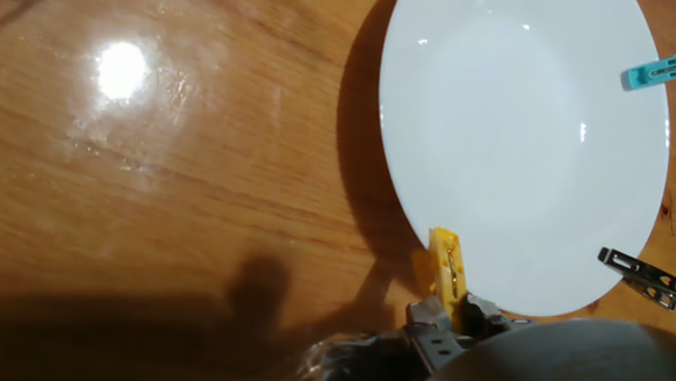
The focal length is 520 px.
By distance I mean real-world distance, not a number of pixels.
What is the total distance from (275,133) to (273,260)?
59mm

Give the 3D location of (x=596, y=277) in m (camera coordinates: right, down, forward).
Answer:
(0.144, 0.048, 0.287)

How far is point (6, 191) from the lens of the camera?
0.199 m

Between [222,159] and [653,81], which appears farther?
[653,81]

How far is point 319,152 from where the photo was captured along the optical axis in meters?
0.252

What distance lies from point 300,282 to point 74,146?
11.1 cm

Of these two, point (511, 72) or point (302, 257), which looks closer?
point (302, 257)

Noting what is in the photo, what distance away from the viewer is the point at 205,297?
0.230m

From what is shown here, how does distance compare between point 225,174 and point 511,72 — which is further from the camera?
point 511,72

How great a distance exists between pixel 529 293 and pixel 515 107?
0.104m

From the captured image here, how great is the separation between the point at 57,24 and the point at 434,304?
0.574 ft

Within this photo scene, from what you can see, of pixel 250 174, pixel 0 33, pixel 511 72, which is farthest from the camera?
pixel 511 72

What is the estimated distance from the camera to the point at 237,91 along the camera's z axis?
9.27 inches

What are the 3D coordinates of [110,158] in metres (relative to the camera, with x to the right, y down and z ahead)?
(-0.090, -0.013, 0.214)

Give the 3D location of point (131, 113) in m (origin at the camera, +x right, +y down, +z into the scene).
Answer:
(-0.083, -0.031, 0.217)

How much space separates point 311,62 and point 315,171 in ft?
0.169

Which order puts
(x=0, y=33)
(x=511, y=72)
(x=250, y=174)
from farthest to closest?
(x=511, y=72)
(x=250, y=174)
(x=0, y=33)

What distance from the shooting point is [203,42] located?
0.230 m

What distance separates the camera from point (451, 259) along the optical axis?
0.622 ft

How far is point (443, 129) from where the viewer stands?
0.274 metres

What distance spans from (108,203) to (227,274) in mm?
56

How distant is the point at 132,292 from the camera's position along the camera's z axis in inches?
8.57

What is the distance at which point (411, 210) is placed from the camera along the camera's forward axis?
0.240 meters
